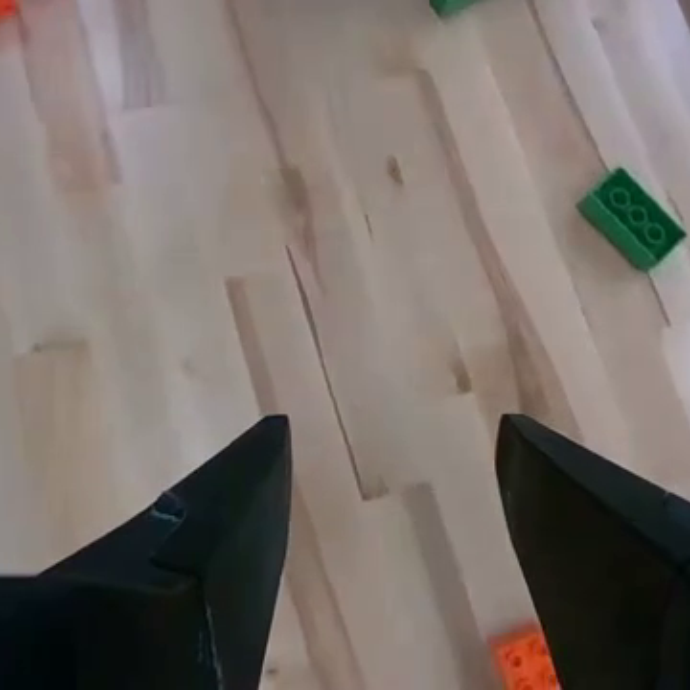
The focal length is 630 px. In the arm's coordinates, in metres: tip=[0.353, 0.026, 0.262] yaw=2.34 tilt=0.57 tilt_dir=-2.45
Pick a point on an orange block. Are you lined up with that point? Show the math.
Orange block: at (520, 648)
Where the gripper would land: (345, 463)
Error right in the image ≈ 0.099 m
Error up in the image ≈ -0.103 m
Image right, in the arm's axes = (cos(yaw), sin(yaw)) = (cos(2.34), sin(2.34)) = (-0.696, 0.718)
Image up, in the arm's axes = (-sin(yaw), cos(yaw)) = (-0.718, -0.696)
Move = error right × image right + error up × image up = 0.099 × (-0.696, 0.718) + (-0.103) × (-0.718, -0.696) = (0.005, 0.143) m
Goal = tip + move = (0.353, 0.026) + (0.005, 0.143) = (0.358, 0.169) m
Distance to move = √(0.005² + 0.143²) = 0.143 m
Lined up (within 0.02 m)? 0.143 ≥ 0.02, so no
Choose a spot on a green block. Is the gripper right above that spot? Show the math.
Green block: at (618, 207)
Where the gripper would land: (345, 463)
Error right in the image ≈ 0.177 m
Error up in the image ≈ 0.164 m
Image right, in the arm's axes = (cos(yaw), sin(yaw)) = (cos(2.34), sin(2.34)) = (-0.696, 0.718)
Image up, in the arm's axes = (-sin(yaw), cos(yaw)) = (-0.718, -0.696)
Move = error right × image right + error up × image up = 0.177 × (-0.696, 0.718) + 0.164 × (-0.718, -0.696) = (-0.241, 0.013) m
Goal = tip + move = (0.353, 0.026) + (-0.241, 0.013) = (0.112, 0.039) m
Distance to move = √((-0.241)² + 0.013²) = 0.241 m
Lined up (within 0.02 m)? 0.241 ≥ 0.02, so no
